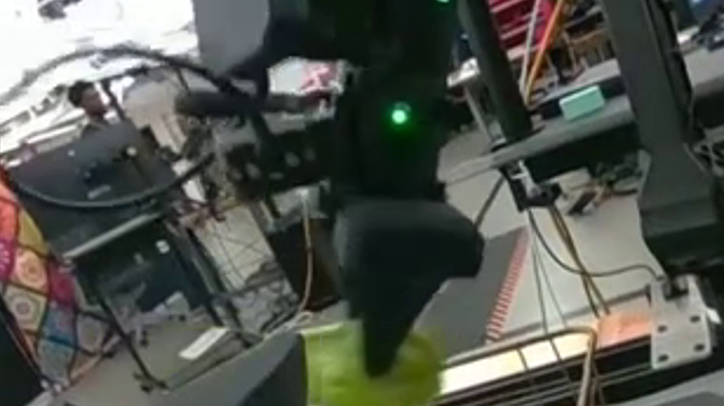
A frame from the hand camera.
> depth check: the spot at pixel (x=525, y=146) vs the spot at pixel (x=48, y=360), which is farther
Answer in a sentence.
The spot at pixel (x=48, y=360) is deeper.
> How much is the distance from the spot at pixel (x=325, y=12) to the spot at pixel (x=628, y=130)? I need it in centimetres. Tell me briefly.
Close to 79.1 cm.
> Which is the more distant of the spot at pixel (x=628, y=130) and the spot at pixel (x=231, y=78)? Tell me briefly.
Looks like the spot at pixel (x=628, y=130).
> i need the depth for the spot at pixel (x=377, y=214)
I need it in centimetres. Answer in a sentence.
It's roughly 36.7 cm from the lens.
